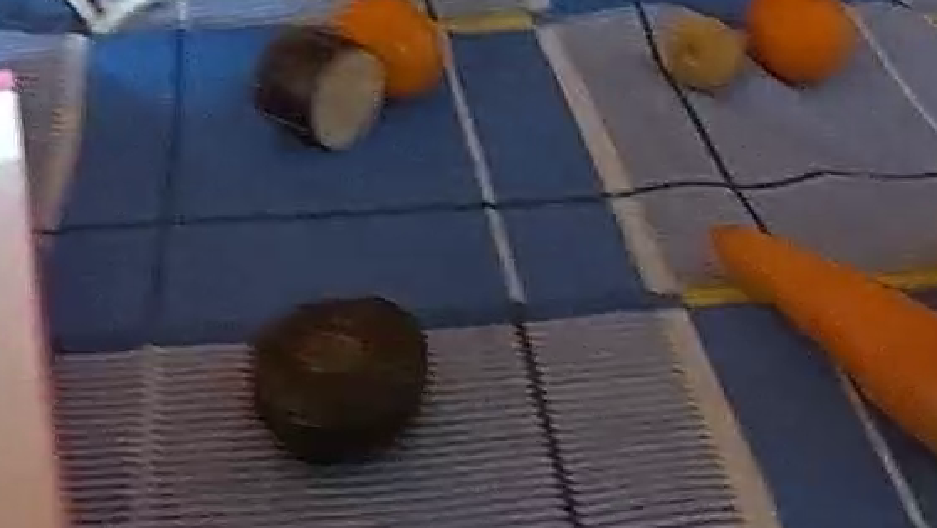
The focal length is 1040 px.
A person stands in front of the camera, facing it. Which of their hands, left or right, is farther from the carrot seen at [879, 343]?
Right.
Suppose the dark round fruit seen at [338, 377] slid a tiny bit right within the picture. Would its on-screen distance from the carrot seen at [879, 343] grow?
No.
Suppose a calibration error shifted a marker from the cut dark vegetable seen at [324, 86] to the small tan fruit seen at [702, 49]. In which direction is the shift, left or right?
Right.
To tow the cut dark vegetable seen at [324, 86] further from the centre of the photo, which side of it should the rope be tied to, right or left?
Left.
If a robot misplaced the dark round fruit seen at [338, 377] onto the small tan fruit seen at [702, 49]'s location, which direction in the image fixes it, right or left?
Left.
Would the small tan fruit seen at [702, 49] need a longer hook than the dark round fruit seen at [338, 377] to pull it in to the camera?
Yes.
